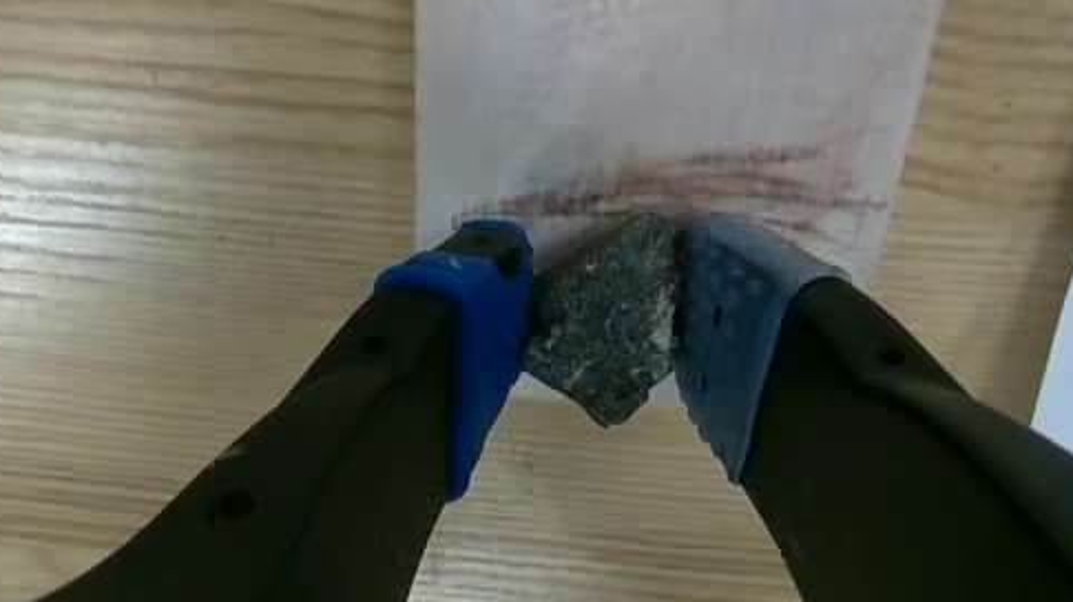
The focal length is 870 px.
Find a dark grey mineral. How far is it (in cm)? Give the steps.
Location: (602, 306)
Opposite edges: (534, 314), (673, 322)
Size in the image = √((673 − 534)² + (322 − 314)²) = 139 px
Physical size ≈ 2.1 cm
Distance = focal length × physical size ÷ size in the image = 870 × 2.1 ÷ 139 = 13.1 cm
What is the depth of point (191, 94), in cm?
12.4
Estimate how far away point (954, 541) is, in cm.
7.7
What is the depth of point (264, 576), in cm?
6.8
